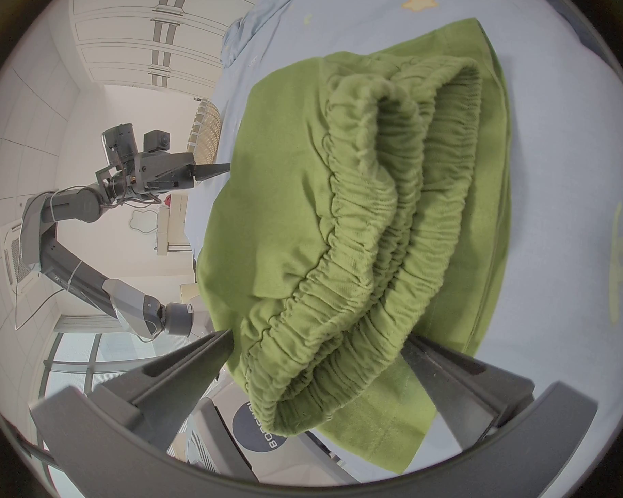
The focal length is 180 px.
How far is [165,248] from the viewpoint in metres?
2.427

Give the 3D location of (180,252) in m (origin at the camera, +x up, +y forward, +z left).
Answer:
(-0.058, 2.750, 2.383)

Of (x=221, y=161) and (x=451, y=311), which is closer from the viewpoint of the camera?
(x=451, y=311)

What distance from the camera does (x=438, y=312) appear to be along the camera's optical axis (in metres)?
0.073

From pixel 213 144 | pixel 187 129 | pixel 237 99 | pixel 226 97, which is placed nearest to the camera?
pixel 237 99

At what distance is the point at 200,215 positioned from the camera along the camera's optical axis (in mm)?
516

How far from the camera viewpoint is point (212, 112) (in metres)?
0.349

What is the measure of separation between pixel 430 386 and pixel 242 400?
10.69 inches

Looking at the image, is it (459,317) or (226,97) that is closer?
(459,317)

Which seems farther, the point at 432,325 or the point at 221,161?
the point at 221,161

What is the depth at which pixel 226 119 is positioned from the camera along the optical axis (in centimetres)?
35.8

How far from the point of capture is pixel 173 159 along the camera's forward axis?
0.517 feet

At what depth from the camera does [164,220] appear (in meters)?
2.268

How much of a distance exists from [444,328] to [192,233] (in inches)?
33.02

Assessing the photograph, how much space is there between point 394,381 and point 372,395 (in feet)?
0.070

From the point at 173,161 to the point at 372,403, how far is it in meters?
0.294

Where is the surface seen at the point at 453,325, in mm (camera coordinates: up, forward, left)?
(-37, 66, -68)

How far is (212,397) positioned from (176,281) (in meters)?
3.536

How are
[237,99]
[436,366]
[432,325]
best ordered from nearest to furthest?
[436,366] → [432,325] → [237,99]

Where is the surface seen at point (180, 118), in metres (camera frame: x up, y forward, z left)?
(1.873, 1.790, 1.880)

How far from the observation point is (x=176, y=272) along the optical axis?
2.842 metres

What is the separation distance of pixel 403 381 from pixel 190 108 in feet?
10.202

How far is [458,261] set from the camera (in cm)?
6.8
